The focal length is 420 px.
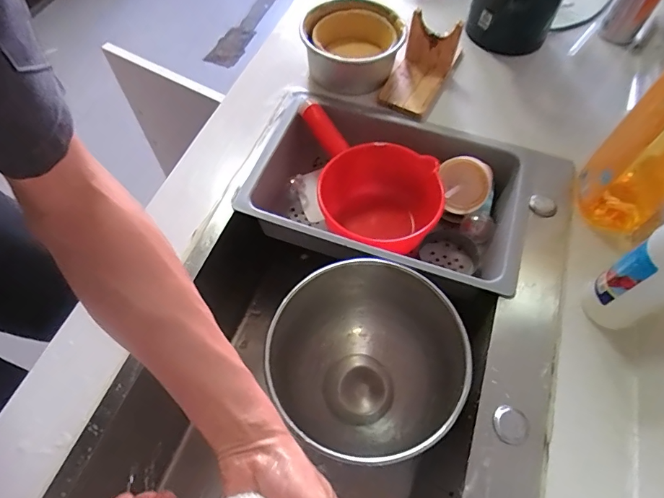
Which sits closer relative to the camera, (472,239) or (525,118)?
(472,239)

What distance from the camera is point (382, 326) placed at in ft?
2.057

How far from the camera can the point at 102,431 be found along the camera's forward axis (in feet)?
1.411

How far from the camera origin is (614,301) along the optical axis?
0.461m

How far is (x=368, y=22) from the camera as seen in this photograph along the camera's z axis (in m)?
0.706

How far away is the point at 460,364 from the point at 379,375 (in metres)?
0.168

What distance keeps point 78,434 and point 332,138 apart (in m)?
0.498

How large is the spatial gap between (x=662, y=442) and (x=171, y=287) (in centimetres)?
48.6

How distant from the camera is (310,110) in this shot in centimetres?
64.5

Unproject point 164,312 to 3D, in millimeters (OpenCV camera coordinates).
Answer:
(-129, 49, 321)

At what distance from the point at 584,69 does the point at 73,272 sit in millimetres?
870

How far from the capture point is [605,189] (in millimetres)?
545

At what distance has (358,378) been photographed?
0.662m

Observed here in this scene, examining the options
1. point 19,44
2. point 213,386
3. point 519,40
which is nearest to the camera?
point 19,44

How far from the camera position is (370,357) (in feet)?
2.168

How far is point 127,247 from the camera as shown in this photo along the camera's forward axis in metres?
0.307

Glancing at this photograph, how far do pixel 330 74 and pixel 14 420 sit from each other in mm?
609

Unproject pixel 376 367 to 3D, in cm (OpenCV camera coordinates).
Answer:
(6.9, 18.5, 65.6)

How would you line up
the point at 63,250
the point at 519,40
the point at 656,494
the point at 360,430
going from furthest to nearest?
the point at 519,40 > the point at 360,430 > the point at 656,494 > the point at 63,250

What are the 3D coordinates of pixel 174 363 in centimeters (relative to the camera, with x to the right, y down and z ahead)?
(-12.4, 9.0, 32.7)

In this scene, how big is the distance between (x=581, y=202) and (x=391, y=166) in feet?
0.869

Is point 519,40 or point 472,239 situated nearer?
point 472,239

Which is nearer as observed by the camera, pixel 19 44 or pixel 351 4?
pixel 19 44
